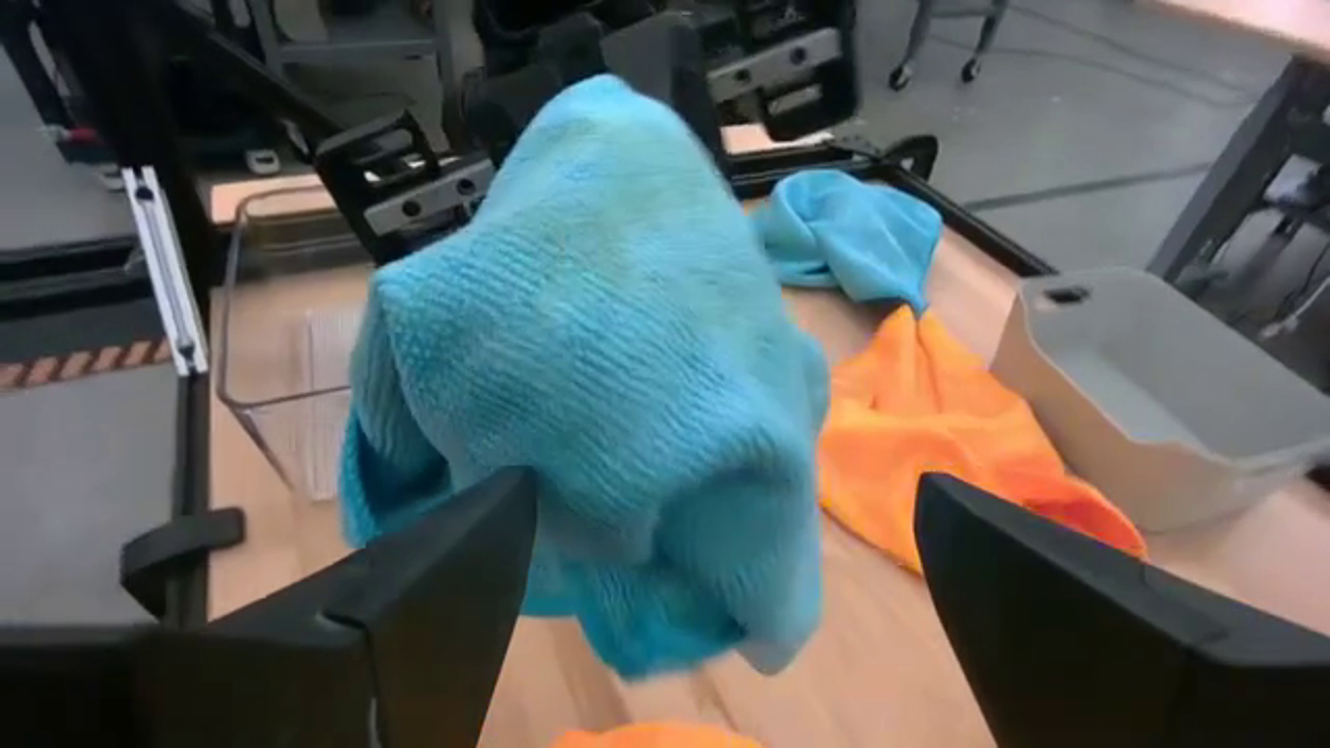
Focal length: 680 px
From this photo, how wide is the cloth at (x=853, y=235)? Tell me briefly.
I'd estimate 0.174 m.
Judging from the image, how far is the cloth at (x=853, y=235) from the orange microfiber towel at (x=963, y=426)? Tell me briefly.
About 0.241 m, straight-line.
